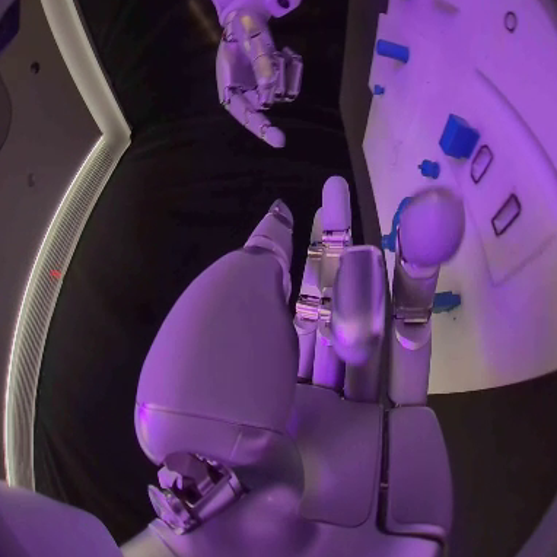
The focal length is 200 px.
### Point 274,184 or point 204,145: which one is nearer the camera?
point 274,184

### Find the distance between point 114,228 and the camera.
82.0 cm

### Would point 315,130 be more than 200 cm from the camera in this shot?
no

